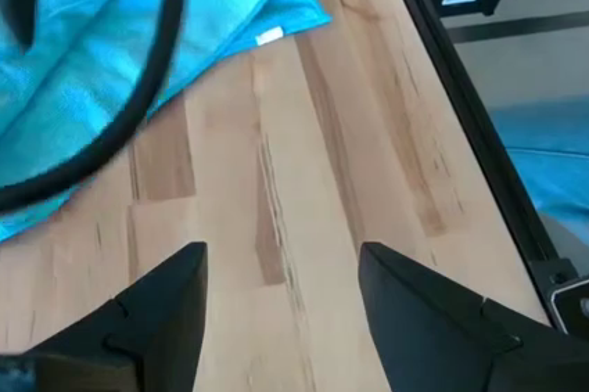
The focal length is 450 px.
### Which is it in the photo: is the small white tag at (272,35) to the left or to the right of the blue towel at (22,105)?
right

### vertically in the picture, does the blue towel at (22,105) go down or up to reach the small white tag at (272,35)?
up

